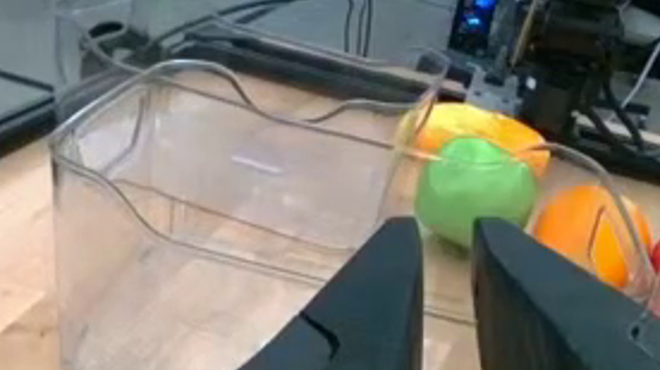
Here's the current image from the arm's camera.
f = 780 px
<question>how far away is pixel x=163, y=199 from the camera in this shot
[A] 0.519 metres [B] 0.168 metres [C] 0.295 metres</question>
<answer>A</answer>
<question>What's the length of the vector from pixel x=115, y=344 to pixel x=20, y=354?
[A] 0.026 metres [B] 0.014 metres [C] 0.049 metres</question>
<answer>C</answer>
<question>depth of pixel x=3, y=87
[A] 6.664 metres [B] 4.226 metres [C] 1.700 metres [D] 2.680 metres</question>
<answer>D</answer>
